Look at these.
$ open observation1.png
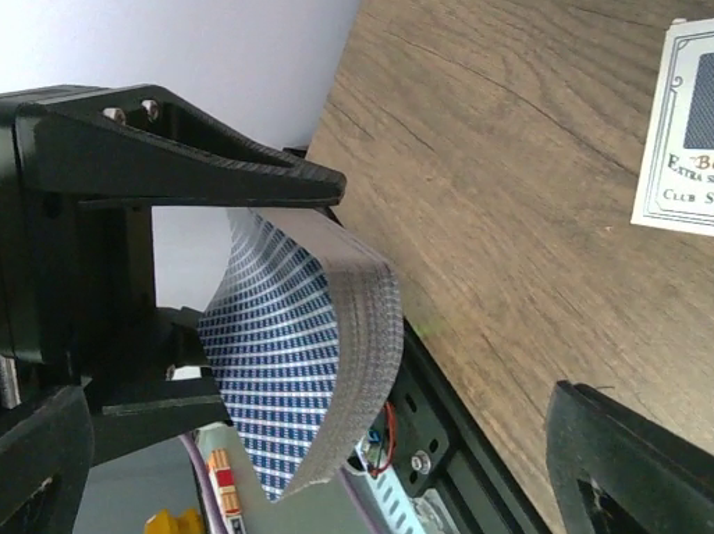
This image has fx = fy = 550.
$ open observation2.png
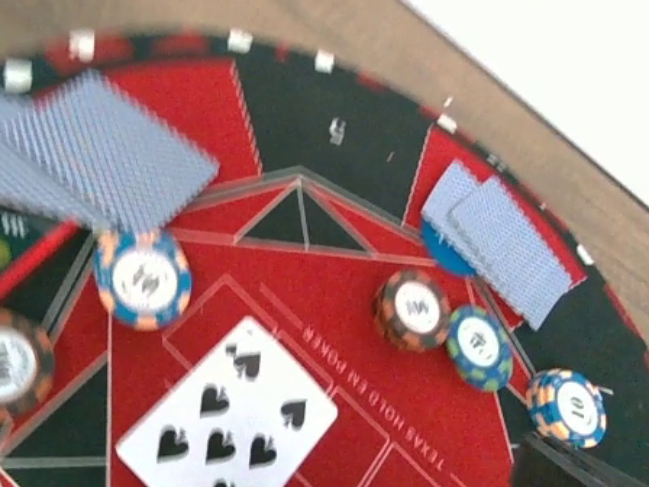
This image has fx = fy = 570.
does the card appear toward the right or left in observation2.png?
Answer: left
